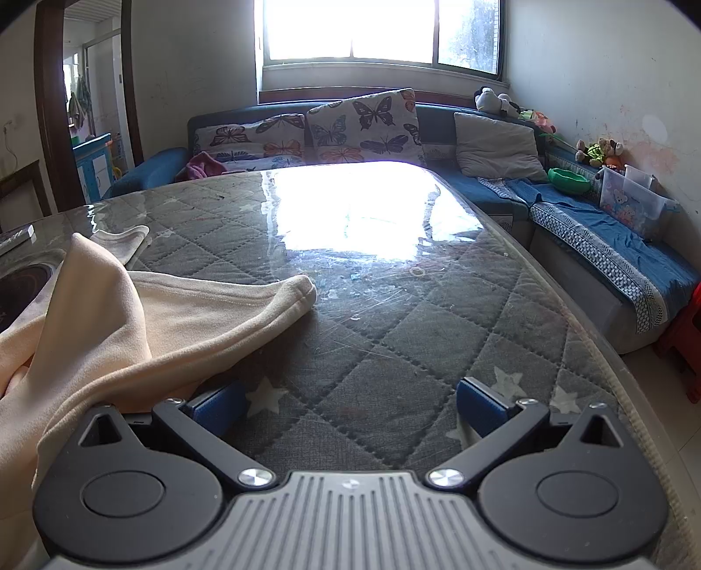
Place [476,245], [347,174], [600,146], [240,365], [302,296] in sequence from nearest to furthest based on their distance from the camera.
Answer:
[240,365]
[302,296]
[476,245]
[347,174]
[600,146]

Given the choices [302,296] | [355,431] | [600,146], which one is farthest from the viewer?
[600,146]

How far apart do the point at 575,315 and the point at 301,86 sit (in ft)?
8.33

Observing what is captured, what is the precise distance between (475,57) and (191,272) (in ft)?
10.28

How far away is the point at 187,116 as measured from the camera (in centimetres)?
153.8

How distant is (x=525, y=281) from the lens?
0.793ft

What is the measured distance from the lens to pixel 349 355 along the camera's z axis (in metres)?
0.18

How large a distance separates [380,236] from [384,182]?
0.563ft

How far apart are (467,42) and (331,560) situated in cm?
324.9

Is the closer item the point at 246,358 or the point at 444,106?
the point at 246,358

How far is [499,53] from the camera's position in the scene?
2075 mm

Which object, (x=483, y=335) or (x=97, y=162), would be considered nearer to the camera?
(x=483, y=335)

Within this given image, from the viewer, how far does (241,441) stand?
0.447ft

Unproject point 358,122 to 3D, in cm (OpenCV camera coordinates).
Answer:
(4.2, -96.9, 155.7)

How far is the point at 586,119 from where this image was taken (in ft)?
4.89

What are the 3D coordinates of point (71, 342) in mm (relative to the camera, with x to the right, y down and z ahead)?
(-152, 21, 128)

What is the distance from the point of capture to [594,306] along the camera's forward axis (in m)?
1.03

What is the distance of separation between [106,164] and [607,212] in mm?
4227

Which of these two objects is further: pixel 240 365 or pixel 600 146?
pixel 600 146

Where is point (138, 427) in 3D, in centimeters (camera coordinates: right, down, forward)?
(-5.9, 3.4, 7.2)

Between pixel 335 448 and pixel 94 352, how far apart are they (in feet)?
0.42

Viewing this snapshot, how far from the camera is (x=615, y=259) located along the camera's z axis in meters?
0.94

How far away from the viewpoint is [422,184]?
0.43 m
